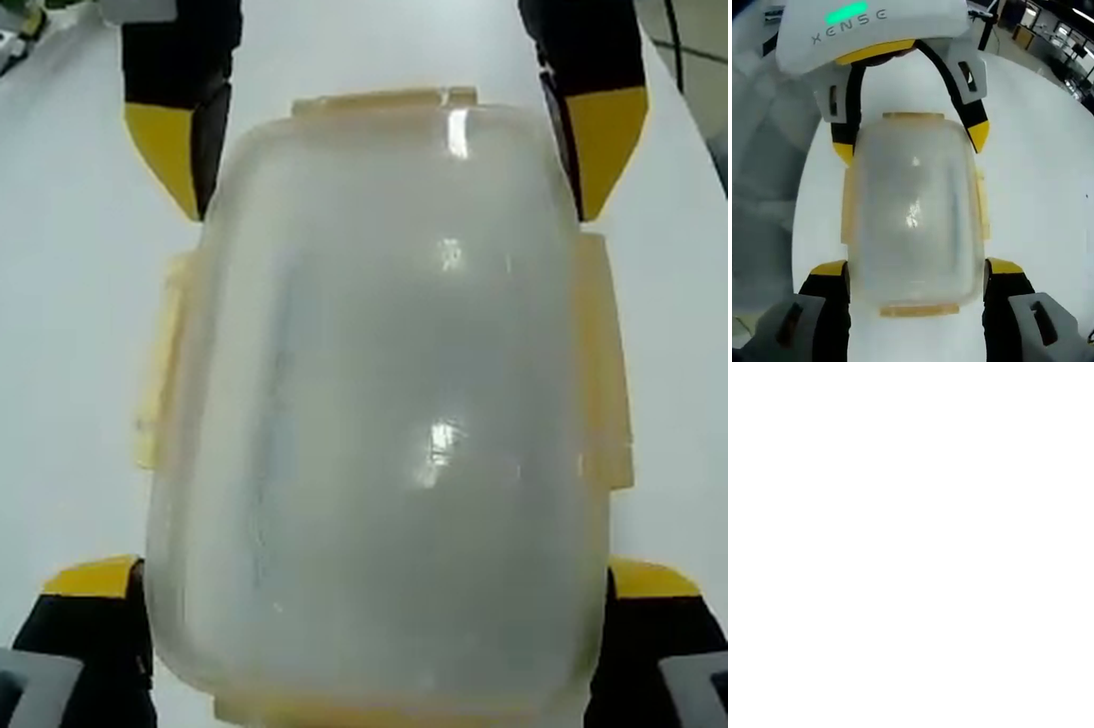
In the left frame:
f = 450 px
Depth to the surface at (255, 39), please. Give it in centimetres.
28.8
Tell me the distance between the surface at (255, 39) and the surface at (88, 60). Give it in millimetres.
298
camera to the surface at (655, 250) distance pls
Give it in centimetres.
16.7
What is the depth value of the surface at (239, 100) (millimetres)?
258
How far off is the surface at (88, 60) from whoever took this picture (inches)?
15.1
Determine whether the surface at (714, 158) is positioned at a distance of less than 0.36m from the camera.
yes
